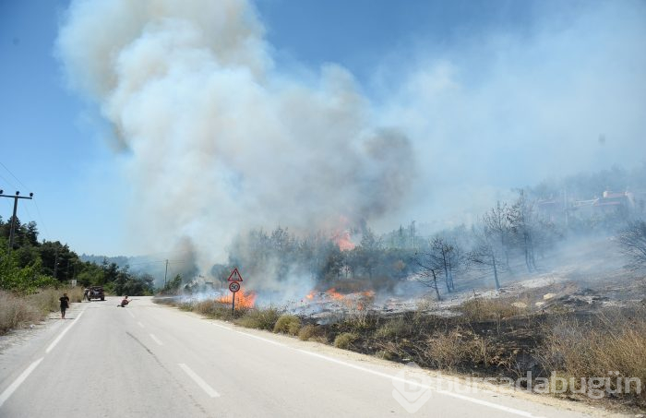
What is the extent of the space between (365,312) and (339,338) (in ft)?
13.4

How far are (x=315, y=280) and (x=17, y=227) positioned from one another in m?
60.8

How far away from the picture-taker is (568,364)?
5703 millimetres

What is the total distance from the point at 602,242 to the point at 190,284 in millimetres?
40878

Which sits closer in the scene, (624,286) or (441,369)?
(441,369)

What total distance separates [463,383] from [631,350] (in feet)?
7.64

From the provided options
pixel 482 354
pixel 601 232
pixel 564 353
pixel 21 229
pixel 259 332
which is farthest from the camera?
pixel 21 229

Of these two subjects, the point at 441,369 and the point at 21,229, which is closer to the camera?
the point at 441,369

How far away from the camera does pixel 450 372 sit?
669cm

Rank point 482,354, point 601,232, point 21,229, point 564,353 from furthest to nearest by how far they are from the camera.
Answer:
point 21,229 → point 601,232 → point 482,354 → point 564,353

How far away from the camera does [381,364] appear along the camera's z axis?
24.7ft

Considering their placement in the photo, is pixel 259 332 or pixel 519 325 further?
pixel 259 332

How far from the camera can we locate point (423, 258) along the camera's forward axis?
3641cm

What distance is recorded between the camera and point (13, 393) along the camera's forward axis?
16.5ft

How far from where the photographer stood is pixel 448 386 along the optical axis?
569 centimetres

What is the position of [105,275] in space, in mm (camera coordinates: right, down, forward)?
(-45236, 13830, 76312)

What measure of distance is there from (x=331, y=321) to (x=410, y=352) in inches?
220

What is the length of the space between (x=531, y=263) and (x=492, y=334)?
901 inches

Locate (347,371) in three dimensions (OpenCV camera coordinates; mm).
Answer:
(442, 2937, 6629)

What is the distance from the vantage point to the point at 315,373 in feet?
21.1

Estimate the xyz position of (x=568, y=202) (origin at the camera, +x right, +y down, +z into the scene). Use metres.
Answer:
(27.84, -0.73, 41.50)

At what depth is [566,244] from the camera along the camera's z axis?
29812mm

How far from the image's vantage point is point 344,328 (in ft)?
40.2
